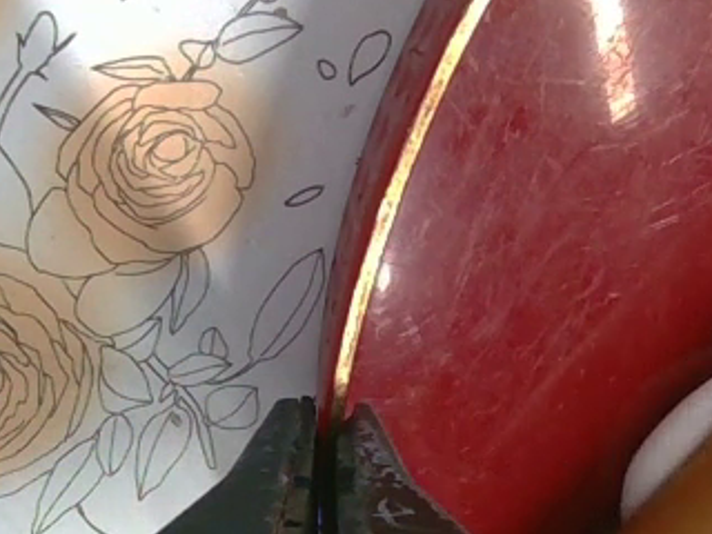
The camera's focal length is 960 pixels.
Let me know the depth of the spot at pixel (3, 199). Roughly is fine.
~0.13 m
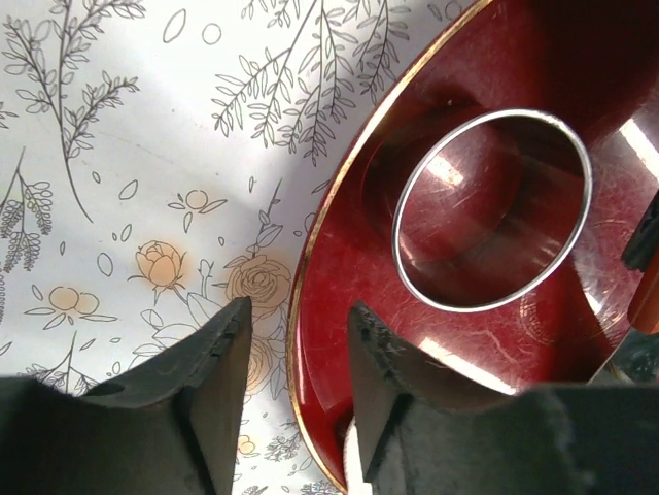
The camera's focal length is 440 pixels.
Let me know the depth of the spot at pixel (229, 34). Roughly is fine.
~0.14 m
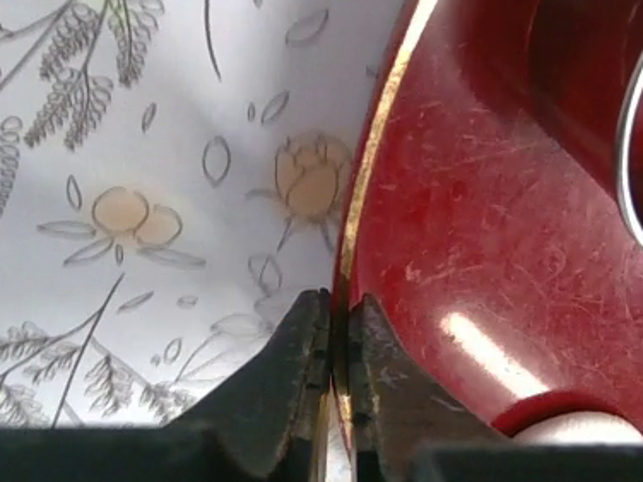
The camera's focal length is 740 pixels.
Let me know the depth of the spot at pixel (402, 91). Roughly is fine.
~0.13 m
